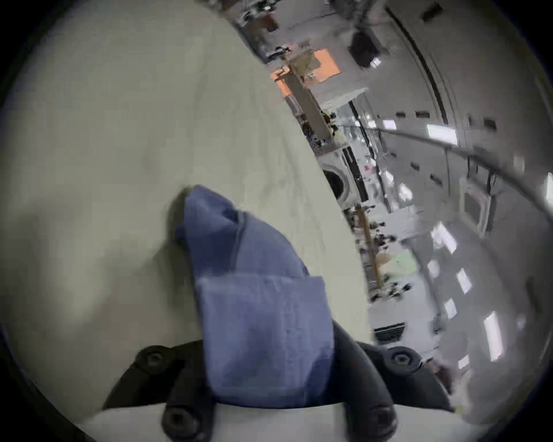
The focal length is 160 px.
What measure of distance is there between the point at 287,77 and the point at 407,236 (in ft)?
24.283

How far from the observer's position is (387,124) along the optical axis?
503.6 cm

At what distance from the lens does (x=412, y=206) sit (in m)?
5.486

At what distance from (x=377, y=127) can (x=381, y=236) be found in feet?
19.084

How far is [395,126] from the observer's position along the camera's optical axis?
15.635 feet

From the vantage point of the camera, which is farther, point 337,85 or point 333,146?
point 337,85

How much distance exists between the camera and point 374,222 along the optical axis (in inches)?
205.18

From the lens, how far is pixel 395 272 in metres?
4.087

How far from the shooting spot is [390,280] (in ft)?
13.136

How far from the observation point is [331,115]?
222.5cm

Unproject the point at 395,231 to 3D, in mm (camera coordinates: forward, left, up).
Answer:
(5680, -4952, -427)

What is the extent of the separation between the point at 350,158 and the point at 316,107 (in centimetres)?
53.5

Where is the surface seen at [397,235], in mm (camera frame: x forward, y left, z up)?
(5725, -5067, -579)

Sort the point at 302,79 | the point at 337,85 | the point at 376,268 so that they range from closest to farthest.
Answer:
the point at 302,79 → the point at 376,268 → the point at 337,85

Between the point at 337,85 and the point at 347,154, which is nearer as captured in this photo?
the point at 347,154

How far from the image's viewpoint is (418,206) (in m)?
5.277

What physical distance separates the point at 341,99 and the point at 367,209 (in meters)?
4.637

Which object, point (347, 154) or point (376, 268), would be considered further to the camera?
point (376, 268)

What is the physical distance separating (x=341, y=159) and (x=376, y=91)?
7746 mm

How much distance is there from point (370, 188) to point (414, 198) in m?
2.438

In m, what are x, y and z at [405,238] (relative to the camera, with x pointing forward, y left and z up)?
(5.705, -5.623, -0.736)

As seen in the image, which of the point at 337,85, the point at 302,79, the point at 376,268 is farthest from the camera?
the point at 337,85

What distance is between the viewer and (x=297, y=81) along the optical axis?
103.9 centimetres
